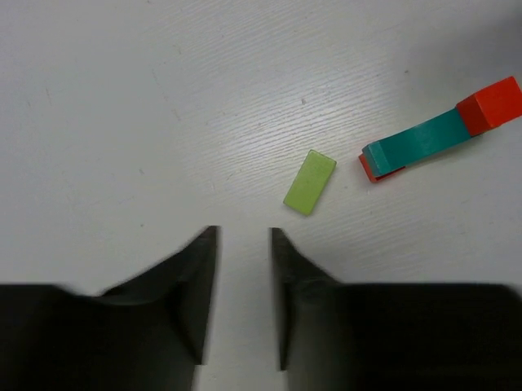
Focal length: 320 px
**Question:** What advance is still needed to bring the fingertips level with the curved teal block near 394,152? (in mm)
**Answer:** The curved teal block near 394,152 is 91 mm ahead.

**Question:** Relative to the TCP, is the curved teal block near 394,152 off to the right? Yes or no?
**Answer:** Yes

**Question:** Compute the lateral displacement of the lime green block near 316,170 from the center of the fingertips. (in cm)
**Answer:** About 5.4 cm right, I think.

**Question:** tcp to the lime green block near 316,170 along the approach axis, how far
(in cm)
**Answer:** About 10.1 cm.

